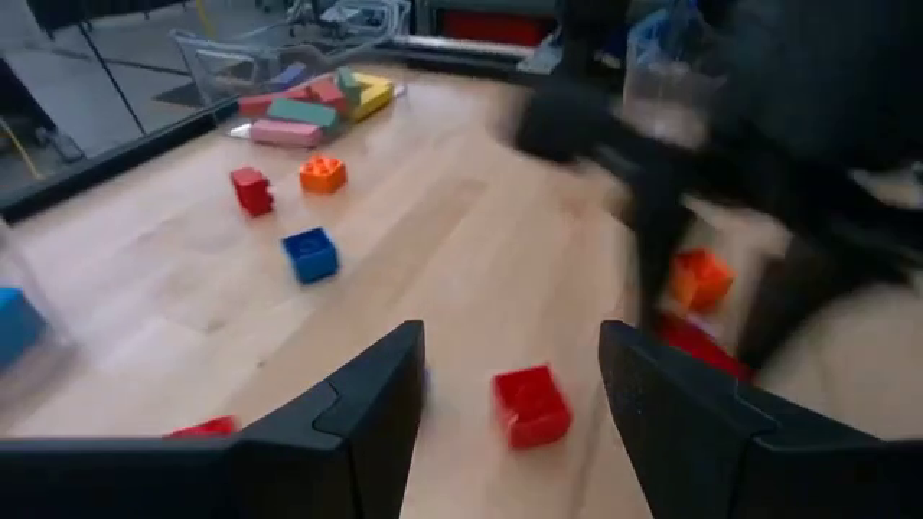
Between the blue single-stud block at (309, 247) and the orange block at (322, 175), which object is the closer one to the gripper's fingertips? the blue single-stud block
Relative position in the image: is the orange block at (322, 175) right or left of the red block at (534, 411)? left
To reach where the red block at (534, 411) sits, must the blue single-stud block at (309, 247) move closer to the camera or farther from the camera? closer
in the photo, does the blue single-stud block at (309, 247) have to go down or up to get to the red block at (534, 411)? down
